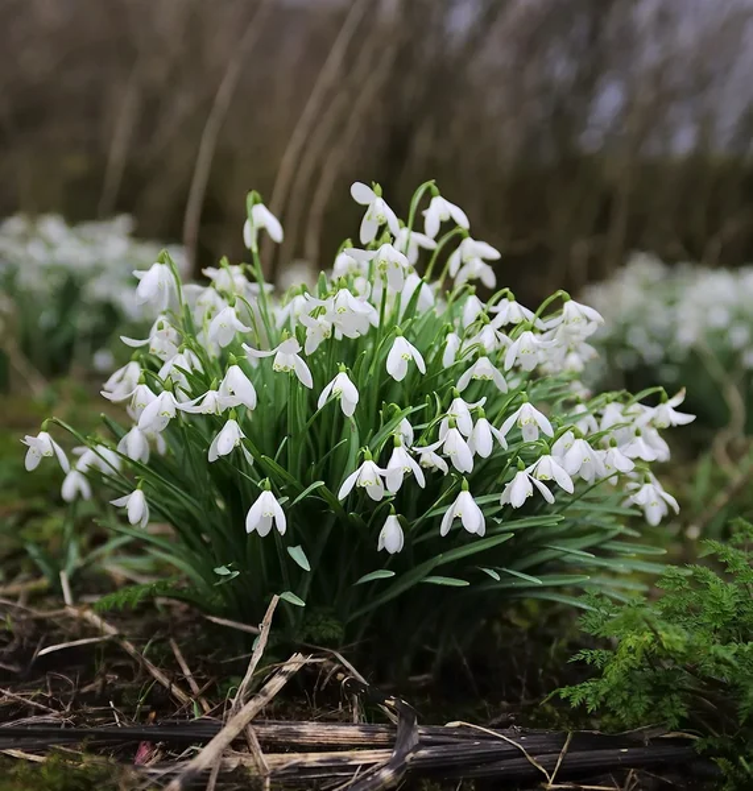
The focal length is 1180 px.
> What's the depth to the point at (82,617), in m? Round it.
0.63
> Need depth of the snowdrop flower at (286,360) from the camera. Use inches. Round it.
21
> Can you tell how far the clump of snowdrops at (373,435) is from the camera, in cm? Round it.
56
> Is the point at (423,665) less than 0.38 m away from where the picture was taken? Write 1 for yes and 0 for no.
0
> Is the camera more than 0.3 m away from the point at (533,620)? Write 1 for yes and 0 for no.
1
